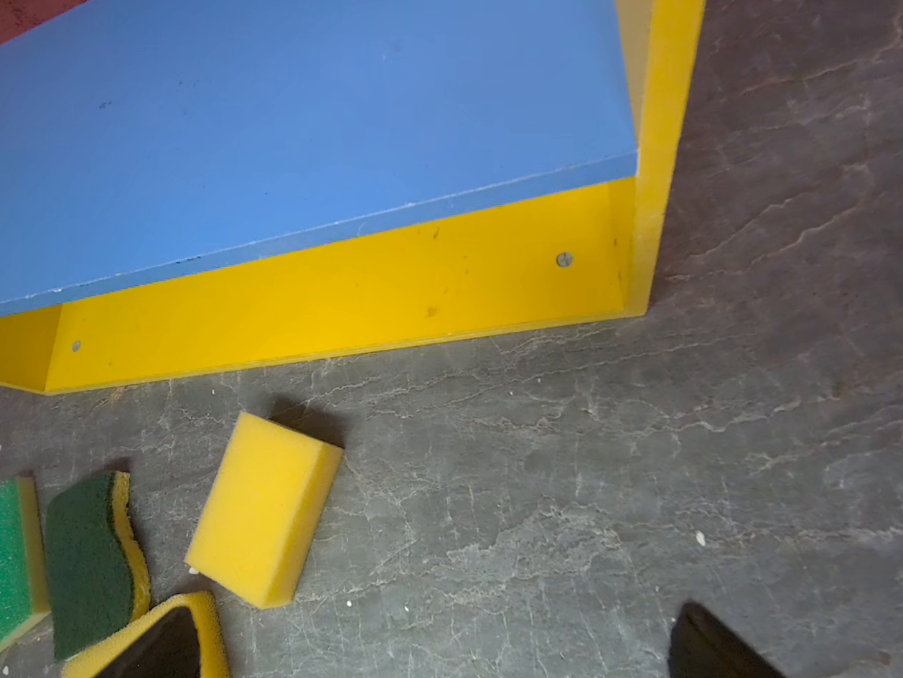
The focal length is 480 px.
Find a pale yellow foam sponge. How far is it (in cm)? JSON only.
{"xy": [250, 546], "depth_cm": 30.0}
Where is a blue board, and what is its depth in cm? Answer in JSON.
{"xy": [279, 100], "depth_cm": 22.5}
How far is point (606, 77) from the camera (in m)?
0.170
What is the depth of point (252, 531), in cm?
30.3
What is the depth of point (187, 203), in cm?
22.9
